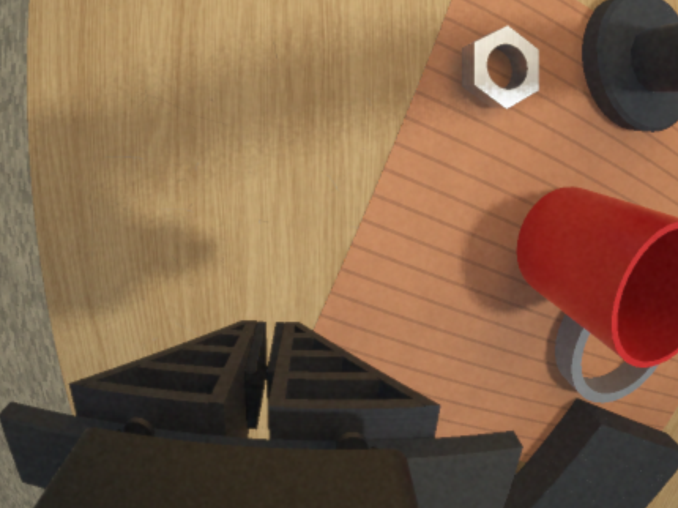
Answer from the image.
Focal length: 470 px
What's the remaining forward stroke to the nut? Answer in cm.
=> 13.5
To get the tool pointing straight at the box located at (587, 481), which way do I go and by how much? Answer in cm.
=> right 21.1 / down 19.2
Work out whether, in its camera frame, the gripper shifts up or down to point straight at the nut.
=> up
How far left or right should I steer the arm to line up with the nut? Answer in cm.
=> right 12.5
